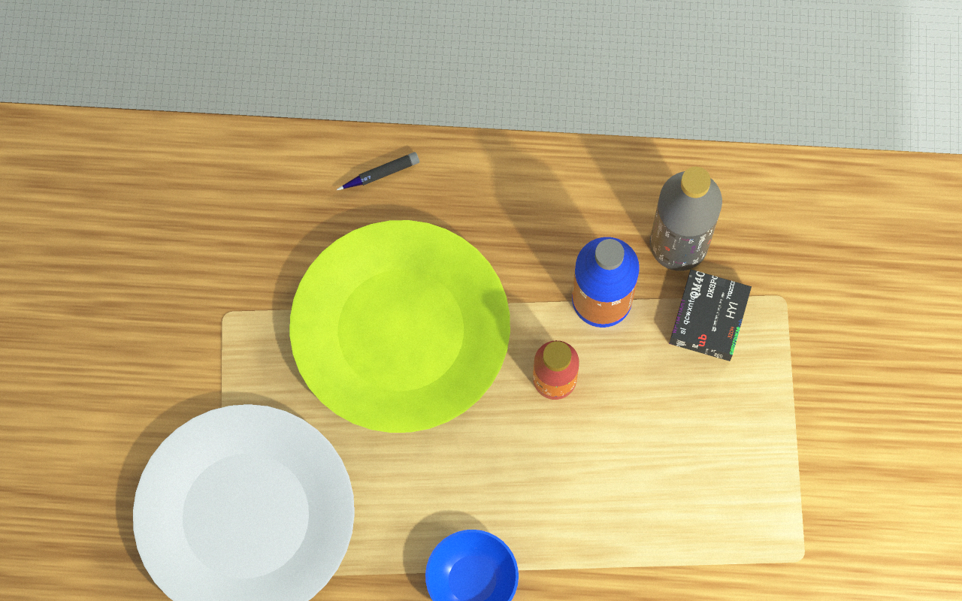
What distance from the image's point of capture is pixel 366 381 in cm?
230.9

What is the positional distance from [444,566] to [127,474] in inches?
14.37

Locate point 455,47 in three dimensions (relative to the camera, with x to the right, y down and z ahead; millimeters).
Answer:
(-42, -409, 3360)

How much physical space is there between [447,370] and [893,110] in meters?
1.286

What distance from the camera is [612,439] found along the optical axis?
2.292 meters

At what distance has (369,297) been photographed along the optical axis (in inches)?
91.95

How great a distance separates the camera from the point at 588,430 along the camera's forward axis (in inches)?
90.37

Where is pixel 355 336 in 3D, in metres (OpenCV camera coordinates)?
(-0.140, 0.040, 2.323)

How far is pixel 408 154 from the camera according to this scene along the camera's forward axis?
7.801 ft

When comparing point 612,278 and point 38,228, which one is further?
point 38,228

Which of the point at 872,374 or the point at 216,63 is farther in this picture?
the point at 216,63

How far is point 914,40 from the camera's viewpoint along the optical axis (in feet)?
11.010

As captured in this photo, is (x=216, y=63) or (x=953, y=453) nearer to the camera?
(x=953, y=453)

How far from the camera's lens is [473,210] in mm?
2369

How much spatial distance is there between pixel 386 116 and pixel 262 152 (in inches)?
37.44

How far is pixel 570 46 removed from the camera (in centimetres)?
335.9

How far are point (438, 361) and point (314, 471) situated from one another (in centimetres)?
18.4

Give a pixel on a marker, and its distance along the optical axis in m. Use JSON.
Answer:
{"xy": [382, 170], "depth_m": 2.369}
